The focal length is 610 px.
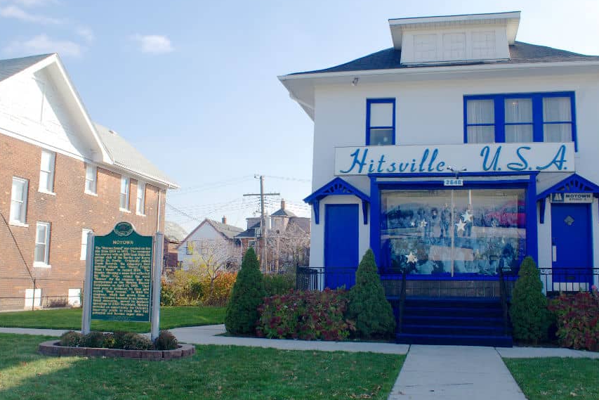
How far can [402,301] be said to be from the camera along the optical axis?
1404 centimetres

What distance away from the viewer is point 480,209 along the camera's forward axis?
16953 millimetres

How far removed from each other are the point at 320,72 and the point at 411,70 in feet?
8.48

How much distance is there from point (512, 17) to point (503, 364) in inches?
449

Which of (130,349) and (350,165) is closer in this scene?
(130,349)

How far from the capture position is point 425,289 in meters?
16.1

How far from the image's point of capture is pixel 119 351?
977 centimetres

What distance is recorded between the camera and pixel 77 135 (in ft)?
90.0

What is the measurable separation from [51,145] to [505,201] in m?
18.5

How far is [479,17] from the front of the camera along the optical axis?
1779cm

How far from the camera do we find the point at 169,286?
25.4 m

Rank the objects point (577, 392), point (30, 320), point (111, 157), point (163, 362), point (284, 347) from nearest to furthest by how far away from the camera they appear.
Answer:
point (577, 392) < point (163, 362) < point (284, 347) < point (30, 320) < point (111, 157)

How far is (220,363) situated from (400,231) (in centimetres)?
889

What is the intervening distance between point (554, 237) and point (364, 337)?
6.17m

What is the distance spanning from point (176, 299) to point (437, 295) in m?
12.7

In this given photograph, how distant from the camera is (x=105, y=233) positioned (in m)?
29.5

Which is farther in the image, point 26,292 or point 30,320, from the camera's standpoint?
point 26,292

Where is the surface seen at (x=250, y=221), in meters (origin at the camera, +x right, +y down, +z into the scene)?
(-5.92, 2.55, 73.44)

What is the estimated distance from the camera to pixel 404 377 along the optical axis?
917 cm

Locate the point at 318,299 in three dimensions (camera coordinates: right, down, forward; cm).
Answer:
(43, 226, 1370)

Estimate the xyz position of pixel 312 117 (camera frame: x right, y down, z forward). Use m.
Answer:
(0.48, -2.90, 21.52)

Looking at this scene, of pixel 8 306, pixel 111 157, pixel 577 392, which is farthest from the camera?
pixel 111 157

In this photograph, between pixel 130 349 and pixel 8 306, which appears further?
pixel 8 306
